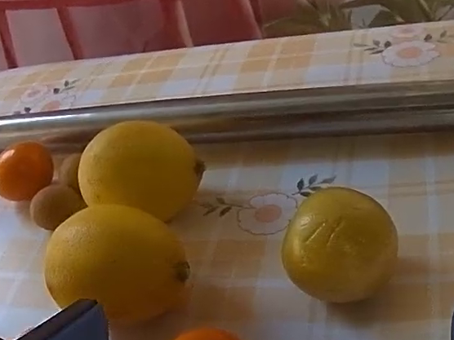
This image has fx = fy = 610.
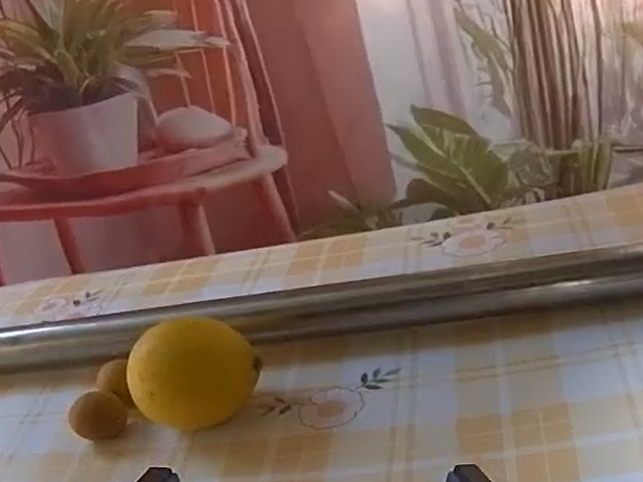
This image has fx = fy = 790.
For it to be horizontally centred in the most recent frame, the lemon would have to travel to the right.
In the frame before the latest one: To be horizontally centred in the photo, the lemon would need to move left.
